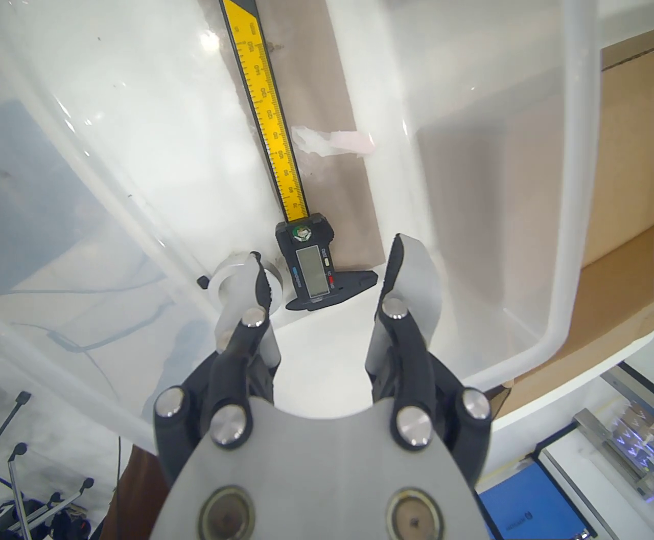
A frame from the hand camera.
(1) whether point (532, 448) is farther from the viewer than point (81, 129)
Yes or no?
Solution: Yes
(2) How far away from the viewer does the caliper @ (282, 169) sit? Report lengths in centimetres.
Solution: 13.8
